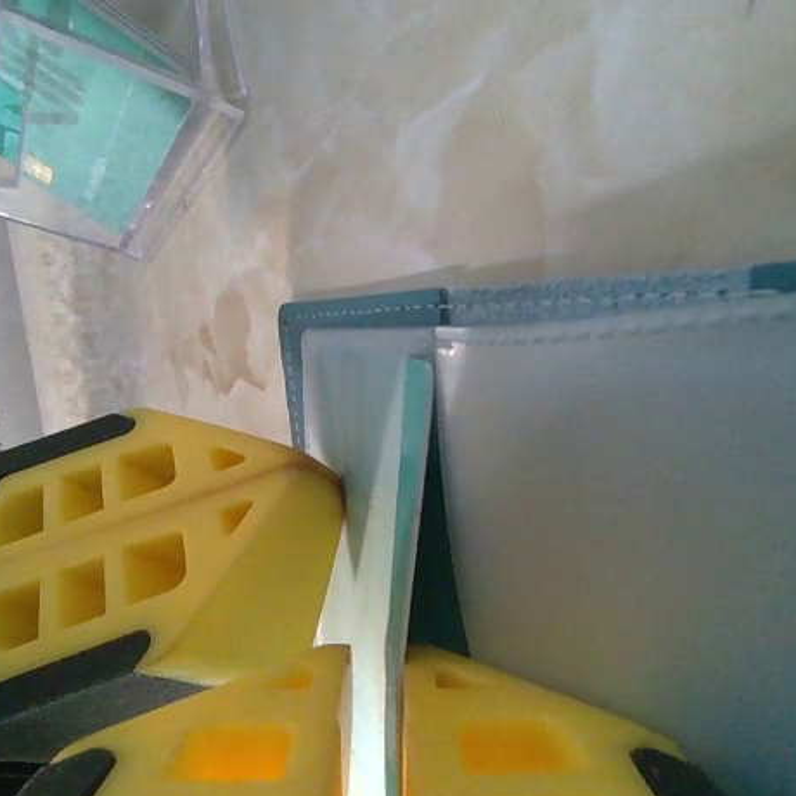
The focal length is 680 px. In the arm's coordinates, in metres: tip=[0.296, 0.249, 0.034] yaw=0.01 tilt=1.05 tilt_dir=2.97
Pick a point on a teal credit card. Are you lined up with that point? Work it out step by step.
Teal credit card: pixel (89, 130)
Going straight down, the gripper lands at: (445, 652)
Offset right in the image ≈ -0.121 m
Offset up in the image ≈ 0.082 m
Image right, in the arm's axes = (cos(yaw), sin(yaw)) = (cos(0.01), sin(0.01)) = (1.000, 0.010)
Image up, in the arm's axes = (-sin(yaw), cos(yaw)) = (-0.010, 1.000)
Move = offset right × image right + offset up × image up = -0.121 × (1.000, 0.010) + 0.082 × (-0.010, 1.000) = (-0.122, 0.081) m
New position = tip + move = (0.296, 0.249) + (-0.122, 0.081) = (0.174, 0.330) m
Length of the move = √((-0.122)² + 0.081²) = 0.146 m
Lined up (within 0.02 m)? 0.146 ≥ 0.02, so no
